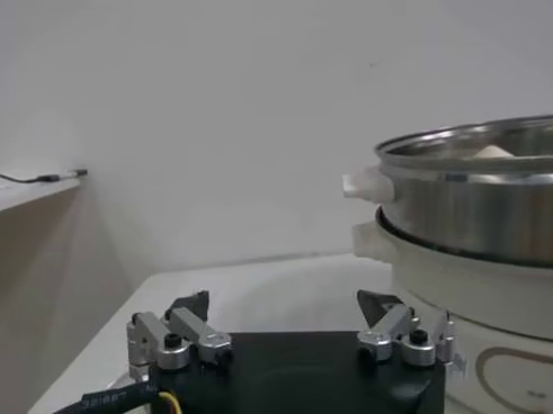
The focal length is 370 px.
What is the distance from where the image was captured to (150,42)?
63.8 cm

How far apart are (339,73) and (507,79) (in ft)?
0.893

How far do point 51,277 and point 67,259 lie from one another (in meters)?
0.058

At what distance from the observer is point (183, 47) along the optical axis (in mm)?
637

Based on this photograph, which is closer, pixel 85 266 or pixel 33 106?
pixel 33 106

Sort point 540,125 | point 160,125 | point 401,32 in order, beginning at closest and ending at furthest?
point 540,125, point 401,32, point 160,125

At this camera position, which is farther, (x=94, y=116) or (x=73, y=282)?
(x=73, y=282)

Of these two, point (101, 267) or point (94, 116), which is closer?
point (94, 116)

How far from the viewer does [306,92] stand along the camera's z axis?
0.640 meters

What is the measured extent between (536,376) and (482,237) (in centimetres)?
10.6

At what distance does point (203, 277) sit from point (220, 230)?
0.311ft

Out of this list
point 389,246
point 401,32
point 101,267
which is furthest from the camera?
point 101,267

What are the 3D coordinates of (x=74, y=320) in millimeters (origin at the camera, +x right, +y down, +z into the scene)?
(-434, 243, 774)

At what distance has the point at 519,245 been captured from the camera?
0.819 ft

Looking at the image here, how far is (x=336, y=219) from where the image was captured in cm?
68.8

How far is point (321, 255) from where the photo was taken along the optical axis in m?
0.698

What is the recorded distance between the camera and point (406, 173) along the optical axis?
0.309 m

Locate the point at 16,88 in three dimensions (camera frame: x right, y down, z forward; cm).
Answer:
(-48.8, -22.2, 67.2)

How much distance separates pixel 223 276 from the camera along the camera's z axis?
2.174ft

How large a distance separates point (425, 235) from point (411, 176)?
5.1cm

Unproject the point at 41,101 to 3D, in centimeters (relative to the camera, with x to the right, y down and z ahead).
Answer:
(-44.2, -19.7, 67.5)

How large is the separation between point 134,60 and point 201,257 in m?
0.381

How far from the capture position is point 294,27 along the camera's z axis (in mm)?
617
